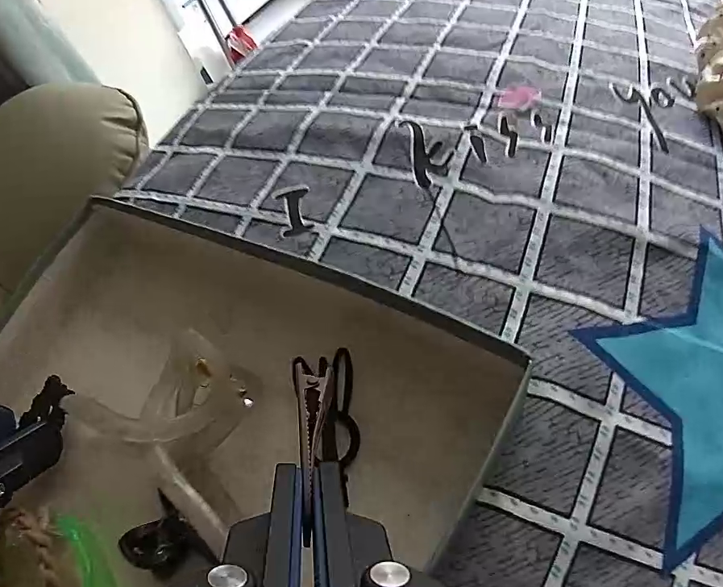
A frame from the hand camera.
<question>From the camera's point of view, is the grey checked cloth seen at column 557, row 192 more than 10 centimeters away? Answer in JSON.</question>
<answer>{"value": true}</answer>
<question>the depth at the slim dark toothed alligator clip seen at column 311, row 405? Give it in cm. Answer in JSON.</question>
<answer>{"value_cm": 17}</answer>
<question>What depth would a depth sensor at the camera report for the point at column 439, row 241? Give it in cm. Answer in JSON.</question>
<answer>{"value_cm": 20}</answer>
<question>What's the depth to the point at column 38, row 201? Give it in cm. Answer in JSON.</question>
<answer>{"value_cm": 42}</answer>
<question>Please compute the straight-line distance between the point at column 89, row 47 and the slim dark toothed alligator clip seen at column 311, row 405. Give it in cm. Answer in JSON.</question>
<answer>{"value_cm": 97}</answer>
